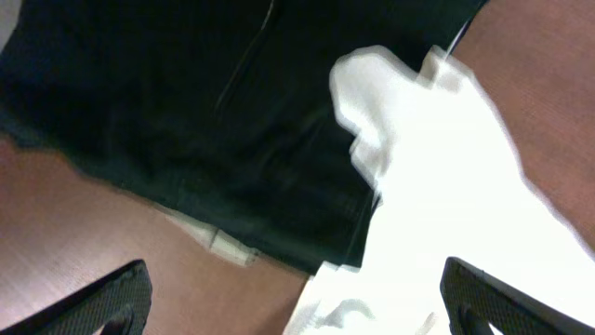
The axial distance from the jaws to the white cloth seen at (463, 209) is 100 mm.
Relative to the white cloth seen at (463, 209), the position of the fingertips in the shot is lower.
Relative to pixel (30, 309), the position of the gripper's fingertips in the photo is higher.
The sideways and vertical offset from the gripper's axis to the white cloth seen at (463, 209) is 113 mm to the right and 43 mm down.
